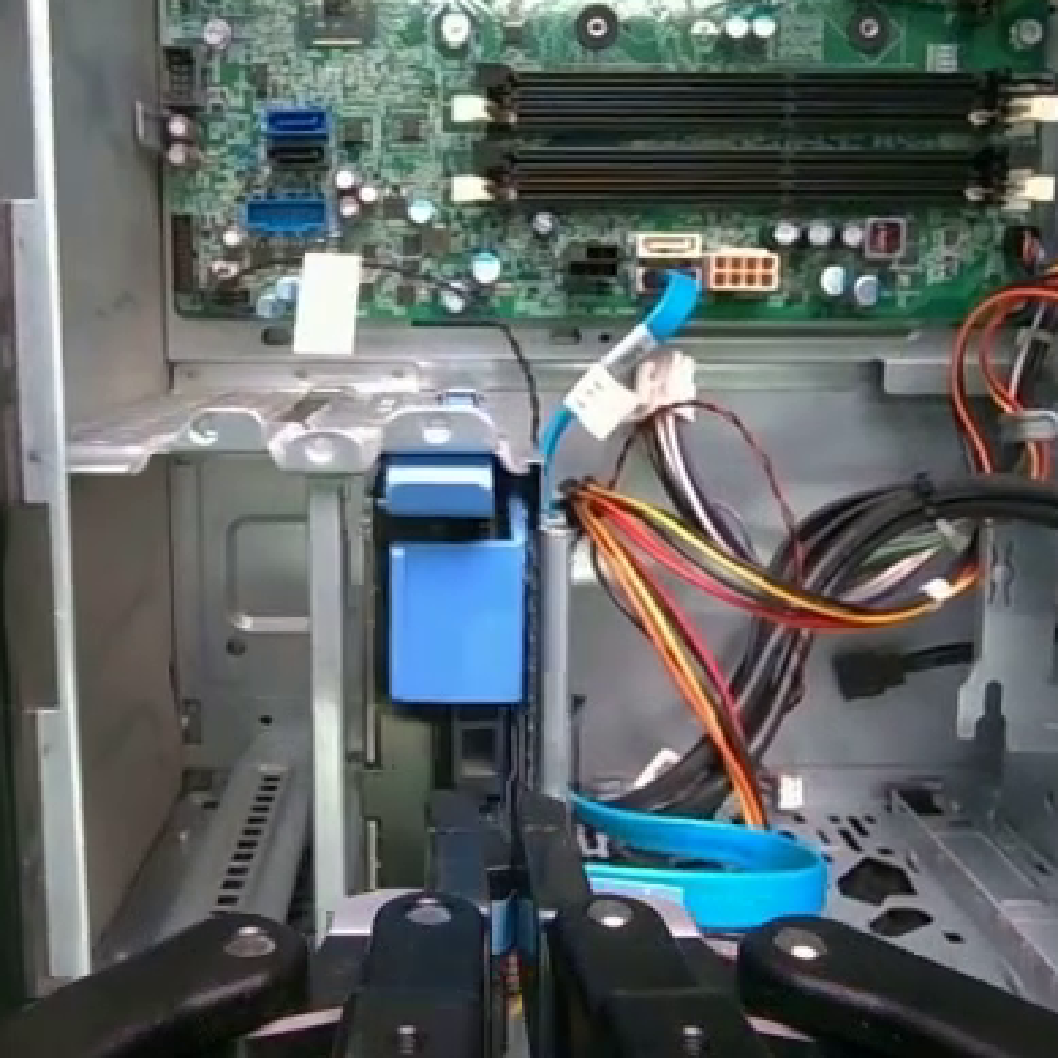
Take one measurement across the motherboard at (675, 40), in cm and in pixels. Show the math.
Real span ≈ 24.1 cm
Edge pixels: (164, 40), (1045, 40)
Span in pixels = 1045 - 164 = 881 px
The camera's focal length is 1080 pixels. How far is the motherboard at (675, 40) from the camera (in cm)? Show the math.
Distance = focal length × real span / span in pixels = 1080 × 24.1 / 881 = 29.5 cm
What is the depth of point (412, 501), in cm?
16.3
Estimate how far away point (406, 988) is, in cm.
9.6
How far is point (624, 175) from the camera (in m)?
0.29
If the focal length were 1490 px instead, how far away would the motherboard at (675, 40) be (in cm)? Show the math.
Distance = focal length × real span / span in pixels = 1490 × 24.1 / 881 = 40.8 cm
